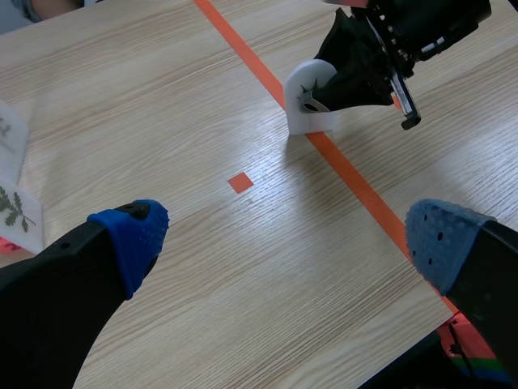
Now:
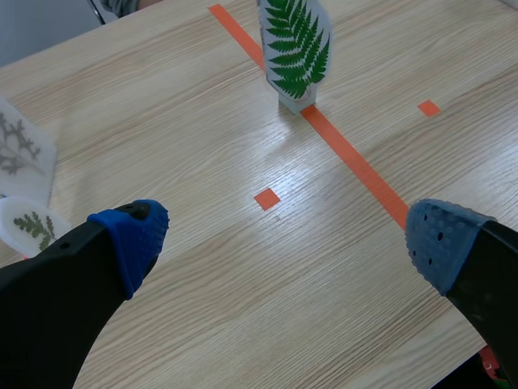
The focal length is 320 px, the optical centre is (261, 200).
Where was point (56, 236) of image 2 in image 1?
[24, 213]
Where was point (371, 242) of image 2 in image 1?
[339, 226]
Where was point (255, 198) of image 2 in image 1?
[229, 181]
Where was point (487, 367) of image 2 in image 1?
[443, 343]
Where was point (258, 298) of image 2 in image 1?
[228, 278]
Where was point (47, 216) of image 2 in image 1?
[15, 193]
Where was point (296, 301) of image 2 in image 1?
[265, 281]
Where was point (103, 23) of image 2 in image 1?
[82, 5]
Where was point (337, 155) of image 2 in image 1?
[310, 142]
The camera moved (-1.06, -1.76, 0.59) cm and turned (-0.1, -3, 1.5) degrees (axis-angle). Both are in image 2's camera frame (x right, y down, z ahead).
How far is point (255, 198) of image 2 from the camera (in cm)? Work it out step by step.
Same point in image 1: (229, 181)
Lens distortion: small
Corrected for the turn = (229, 181) rotated by (0.1, 3, -1.5) degrees = (245, 181)
Disparity in y = 181 - 198 = -17 px
Pixels from centre = 181 - 200 = -19 px
Depth = (focal length · move down - pixels from centre · move ahead) / disparity = (320 · (-1.76) - (-19) · 0.59) / (-17) = (-563.2 - (-11.21)) / (-17) = -551.99 / (-17) = 32.5 cm
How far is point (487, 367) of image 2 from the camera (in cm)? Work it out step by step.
Same point in image 1: (443, 343)
Lens distortion: small
Corrected for the turn = (443, 343) rotated by (0.1, 3, -1.5) degrees = (470, 342)
Disparity in y = 342 - 367 = -25 px
Pixels from centre = 342 - 200 = 142 px
Depth = (focal length · move down - pixels from centre · move ahead) / disparity = (320 · (-1.76) - 142 · 0.59) / (-25) = (-563.2 - 83.78) / (-25) = -646.98 / (-25) = 25.9 cm
